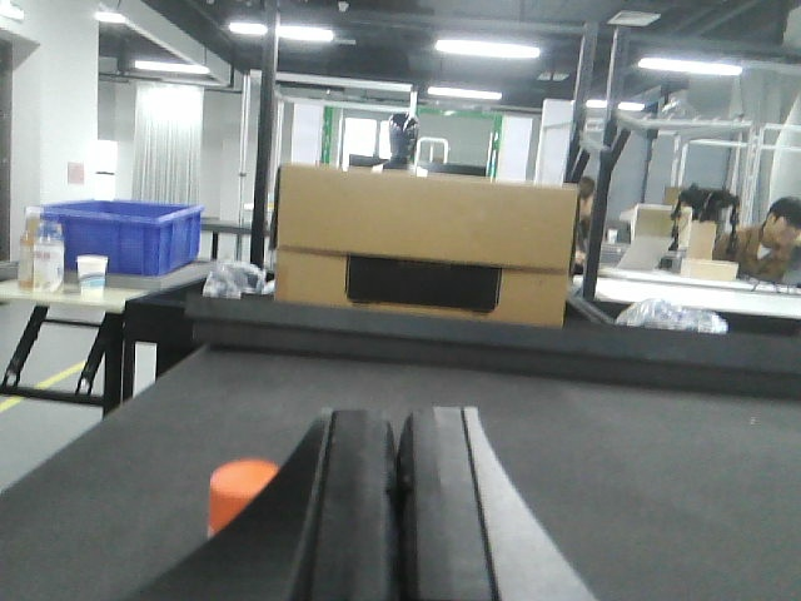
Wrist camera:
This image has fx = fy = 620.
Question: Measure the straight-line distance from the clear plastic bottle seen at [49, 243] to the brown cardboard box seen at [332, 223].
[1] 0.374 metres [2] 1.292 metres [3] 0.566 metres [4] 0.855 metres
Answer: [4]

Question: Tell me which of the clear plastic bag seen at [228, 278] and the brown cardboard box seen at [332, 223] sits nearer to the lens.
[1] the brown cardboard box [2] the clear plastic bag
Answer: [1]

